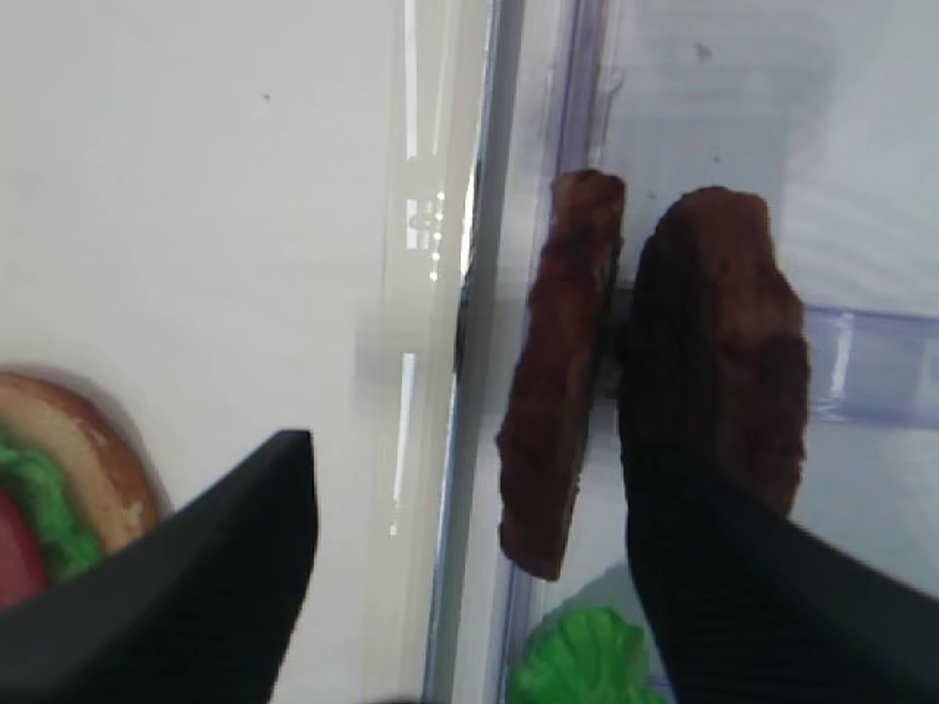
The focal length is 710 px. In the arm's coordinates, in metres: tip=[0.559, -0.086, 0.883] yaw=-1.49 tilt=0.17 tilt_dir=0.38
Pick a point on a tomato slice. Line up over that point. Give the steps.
Tomato slice: at (24, 580)
Spot straight below the gripper: (486, 345)
Error right in the picture ≈ -0.126 m
Error up in the picture ≈ -0.061 m
Picture right, in the arm's axes = (cos(yaw), sin(yaw)) = (cos(-1.49), sin(-1.49)) = (0.081, -0.997)
Picture up, in the arm's axes = (-sin(yaw), cos(yaw)) = (0.997, 0.081)
Move = error right × picture right + error up × picture up = -0.126 × (0.081, -0.997) + (-0.061) × (0.997, 0.081) = (-0.071, 0.121) m
New position = tip + move = (0.559, -0.086) + (-0.071, 0.121) = (0.488, 0.035) m
Distance to move = √((-0.071)² + 0.121²) = 0.140 m
Lined up before the move (within 0.02 m)? 0.140 ≥ 0.02, so no
